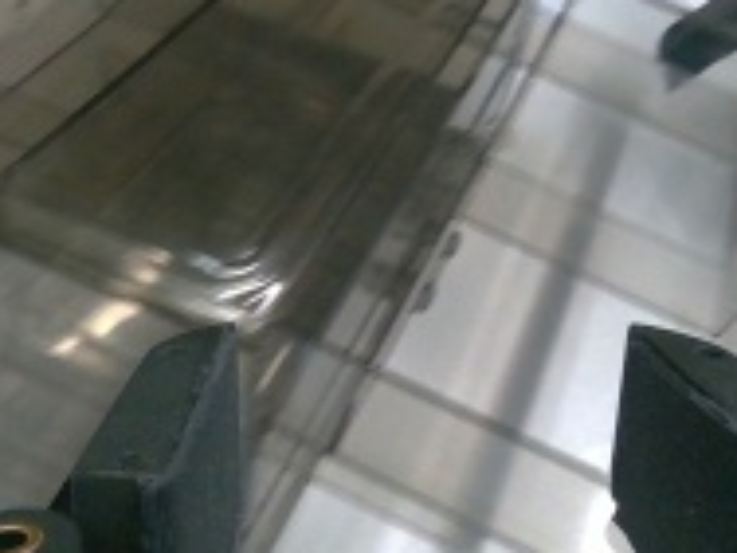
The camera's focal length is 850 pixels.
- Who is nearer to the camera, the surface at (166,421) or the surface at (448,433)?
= surface at (166,421)
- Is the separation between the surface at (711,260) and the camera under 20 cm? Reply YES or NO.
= NO
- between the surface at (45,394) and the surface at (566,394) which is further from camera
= surface at (566,394)
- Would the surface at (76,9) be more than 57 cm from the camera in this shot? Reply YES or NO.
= NO
